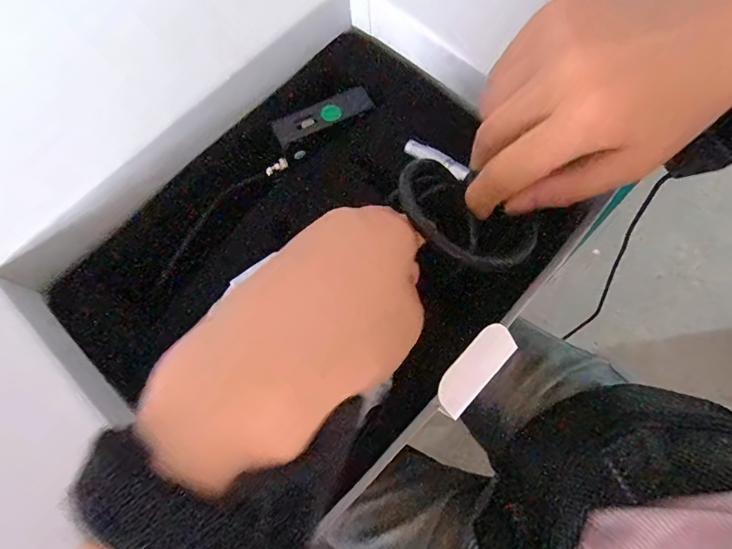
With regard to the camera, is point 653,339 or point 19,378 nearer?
point 19,378

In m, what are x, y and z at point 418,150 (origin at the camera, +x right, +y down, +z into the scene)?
(0.030, -0.070, 0.253)

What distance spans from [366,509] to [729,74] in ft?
1.594

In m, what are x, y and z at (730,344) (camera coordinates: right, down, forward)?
(0.856, 0.163, 1.051)

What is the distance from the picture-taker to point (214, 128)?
0.285m

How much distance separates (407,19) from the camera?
0.895 ft

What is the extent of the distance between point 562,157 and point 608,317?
3.350 ft

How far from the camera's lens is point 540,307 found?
1.090 m

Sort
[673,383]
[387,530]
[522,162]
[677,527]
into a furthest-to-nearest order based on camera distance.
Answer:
[673,383] > [387,530] > [677,527] > [522,162]

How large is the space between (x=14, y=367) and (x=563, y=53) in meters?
0.280

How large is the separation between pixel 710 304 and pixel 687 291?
0.204 ft

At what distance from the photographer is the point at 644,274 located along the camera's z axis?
1.103m

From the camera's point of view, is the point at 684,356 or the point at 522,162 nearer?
the point at 522,162

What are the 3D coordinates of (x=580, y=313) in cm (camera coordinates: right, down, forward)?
(52.1, 9.6, 108.8)

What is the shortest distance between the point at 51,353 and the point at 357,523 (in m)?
0.386

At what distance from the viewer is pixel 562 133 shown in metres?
0.178

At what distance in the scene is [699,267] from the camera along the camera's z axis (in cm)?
111.5

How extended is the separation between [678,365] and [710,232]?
1.174 feet

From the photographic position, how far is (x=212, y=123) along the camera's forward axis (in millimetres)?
284

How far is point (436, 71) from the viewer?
0.938ft

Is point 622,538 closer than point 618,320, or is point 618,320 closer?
point 622,538

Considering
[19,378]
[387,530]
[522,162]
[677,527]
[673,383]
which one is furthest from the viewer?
[673,383]

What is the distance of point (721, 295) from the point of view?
110.2 cm
